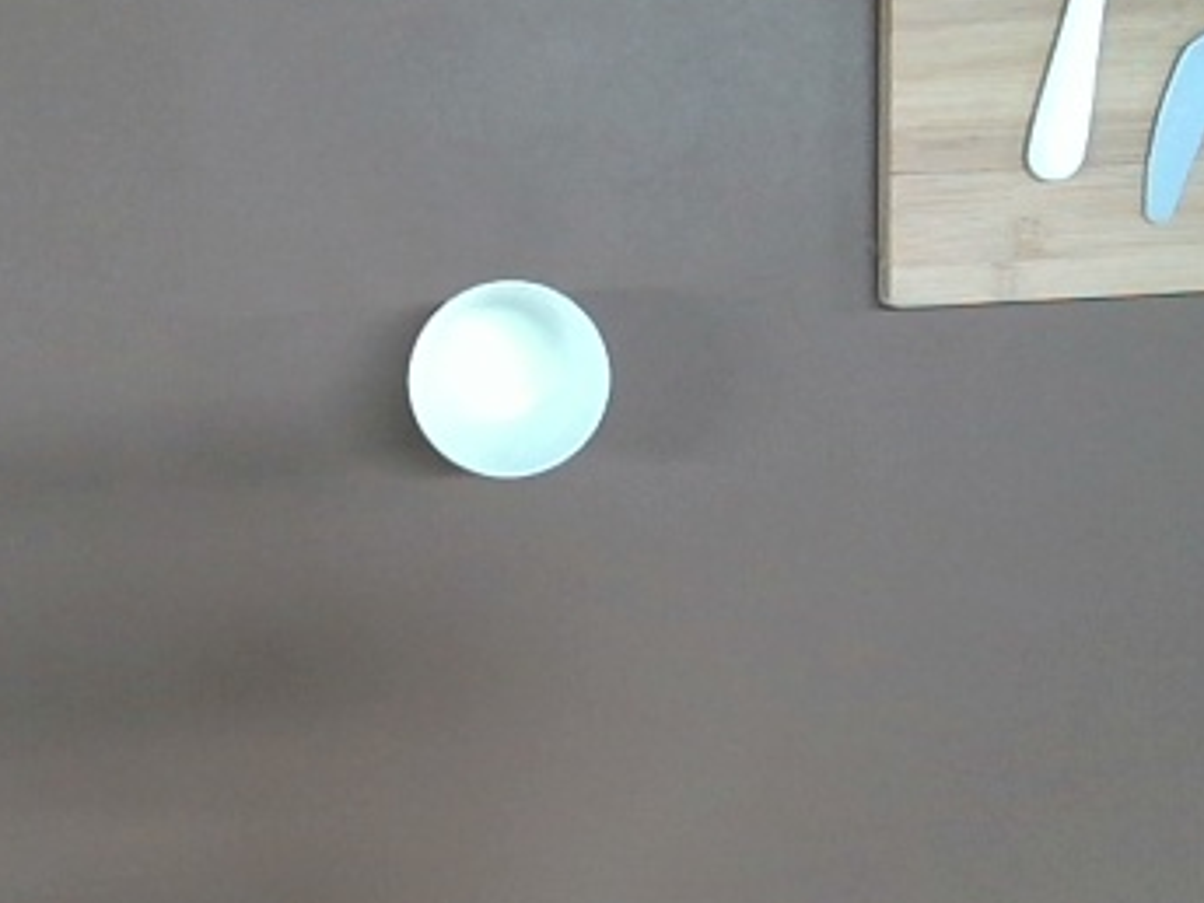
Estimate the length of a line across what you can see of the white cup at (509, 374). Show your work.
True size ≈ 7.9 cm
Edge pixels: (509, 281), (509, 477)
Size in pixels = 477 − 281 = 196 px
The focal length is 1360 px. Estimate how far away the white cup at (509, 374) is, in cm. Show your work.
Distance from the camera = focal length × true size / size in pixels = 1360 × 7.9 / 196 = 54.8 cm
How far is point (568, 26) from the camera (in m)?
0.569
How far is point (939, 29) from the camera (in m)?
0.553
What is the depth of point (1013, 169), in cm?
56.2
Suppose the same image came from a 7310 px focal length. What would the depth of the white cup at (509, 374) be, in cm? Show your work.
Distance from the camera = focal length × true size / size in pixels = 7310 × 7.9 / 196 = 294.6 cm
